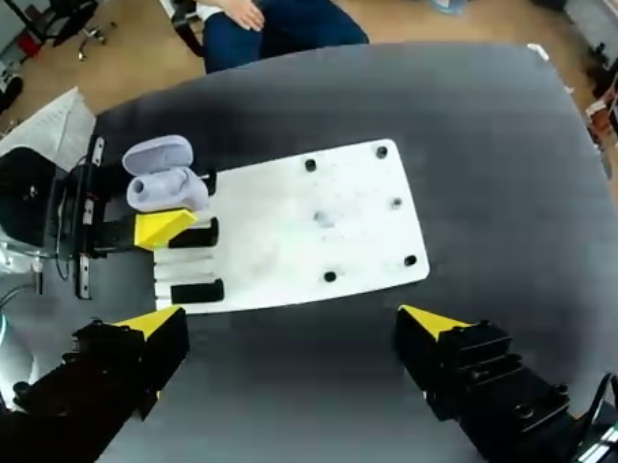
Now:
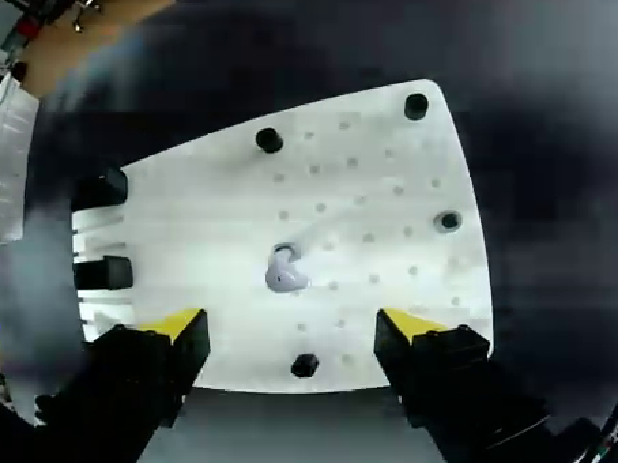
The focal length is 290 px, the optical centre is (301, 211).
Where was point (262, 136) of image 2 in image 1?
[308, 163]
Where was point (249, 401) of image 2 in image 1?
[292, 313]
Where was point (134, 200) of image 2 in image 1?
[219, 195]
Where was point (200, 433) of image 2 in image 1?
[250, 352]
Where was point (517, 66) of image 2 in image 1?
[441, 130]
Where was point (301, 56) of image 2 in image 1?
[323, 124]
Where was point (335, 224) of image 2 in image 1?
[343, 206]
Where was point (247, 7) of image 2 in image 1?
[289, 87]
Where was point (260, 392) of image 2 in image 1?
[300, 306]
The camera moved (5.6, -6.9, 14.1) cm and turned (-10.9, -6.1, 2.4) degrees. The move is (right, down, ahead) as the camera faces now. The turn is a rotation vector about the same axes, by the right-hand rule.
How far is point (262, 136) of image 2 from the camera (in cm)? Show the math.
Match in image 1: (308, 163)
Lens distortion: small
Corrected for the turn = (308, 163) rotated by (10.9, 6.1, -2.4) degrees = (337, 102)
Parallax in x = 337 − 262 = 75 px
Pixels from centre = 337 − 301 = 36 px
Depth = (focal length × move right − pixels from centre × move ahead) ÷ parallax = (290 × 5.6 − 36 × 14.1) ÷ 75 = (1624 − 507.6) ÷ 75 = 1116.4 ÷ 75 = 14.9 cm
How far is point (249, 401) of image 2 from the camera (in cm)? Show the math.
Match in image 1: (292, 313)
Lens distortion: too large to triangulate
Estimated depth ≈ 14.8 cm
